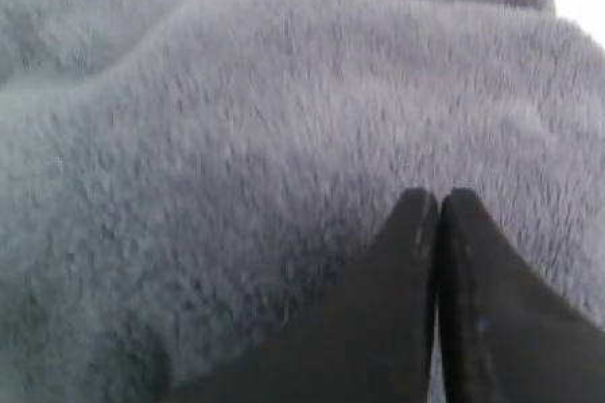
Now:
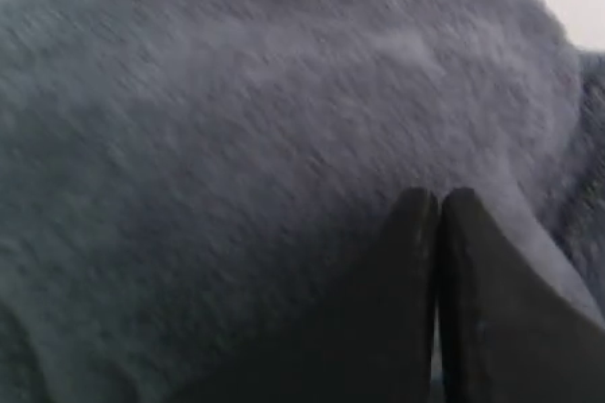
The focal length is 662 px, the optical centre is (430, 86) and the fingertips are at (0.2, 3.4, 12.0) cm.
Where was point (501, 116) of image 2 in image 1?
out of view
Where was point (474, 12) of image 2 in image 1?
[578, 84]
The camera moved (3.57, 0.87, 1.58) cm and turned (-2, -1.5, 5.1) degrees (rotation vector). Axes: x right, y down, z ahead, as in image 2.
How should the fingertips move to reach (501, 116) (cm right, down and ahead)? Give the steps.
Same point in image 1: out of view, so can't triangulate
Depth by eye ≈ 16.3 cm
Right of the camera = (x - centre x) · depth / focal length = (501 - 430) · 16.3 / 662 = 1.7 cm
Down from the camera = (y - centre y) · depth / focal length = (116 - 86) · 16.3 / 662 = 0.7 cm
Offset = (right, down, depth) - fingertips = (1.7, 0.7, 16.3) - (0.2, 3.4, 12.0) = (1.5, -2.7, 4.3) cm
Would the fingertips close on that exact spot? no
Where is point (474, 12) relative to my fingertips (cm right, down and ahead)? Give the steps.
Same point in image 1: (578, 84)
Lens distortion: small
With the camera's turn undone = (578, 84) rotated by (2, 1.5, -5.1) degrees = (595, 47)
Shift in x = 595 - 474 = 121 px
Pixels from centre = 595 - 430 = 165 px
Depth = (focal length · move right - pixels from centre · move ahead) / shift = (662 · 3.57 - 165 · 1.58) / 121 = (2363.34 - 260.7) / 121 = 2102.64 / 121 = 17.4 cm
Right of the camera = (x - centre x) · depth / focal length = (474 - 430) · 17.4 / 662 = 1.2 cm
Down from the camera = (y - centre y) · depth / focal length = (12 - 86) · 17.4 / 662 = -1.9 cm
Offset = (right, down, depth) - fingertips = (1.2, -1.9, 17.4) - (0.2, 3.4, 12.0) = (1.0, -5.3, 5.4) cm
Would the fingertips close on that exact spot? no
